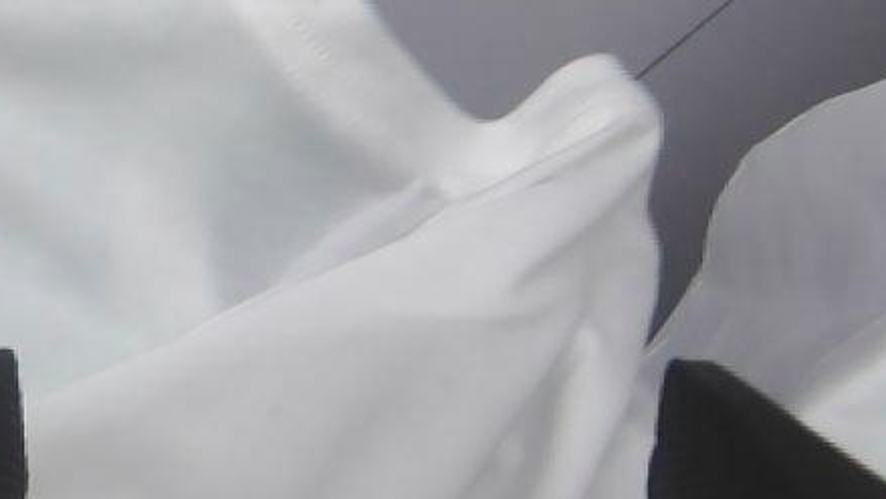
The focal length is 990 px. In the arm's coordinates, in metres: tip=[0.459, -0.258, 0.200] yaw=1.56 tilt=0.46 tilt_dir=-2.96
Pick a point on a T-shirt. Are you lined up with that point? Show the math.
T-shirt: at (289, 330)
Going straight down, the gripper lands at: (378, 336)
Error right in the picture ≈ -0.022 m
Error up in the picture ≈ 0.001 m
Picture right, in the arm's axes = (cos(yaw), sin(yaw)) = (cos(1.56), sin(1.56)) = (0.011, 1.000)
Picture up, in the arm's axes = (-sin(yaw), cos(yaw)) = (-1.000, 0.011)
Move = error right * picture right + error up * picture up = -0.022 * (0.011, 1.000) + 0.001 * (-1.000, 0.011) = (-0.001, -0.022) m
Goal = tip + move = (0.459, -0.258) + (-0.001, -0.022) = (0.458, -0.280) m
Length of the move = sqrt((-0.001)^2 + (-0.022)^2) = 0.022 m
Lined up (within 0.02 m)? 0.022 >= 0.02, so no
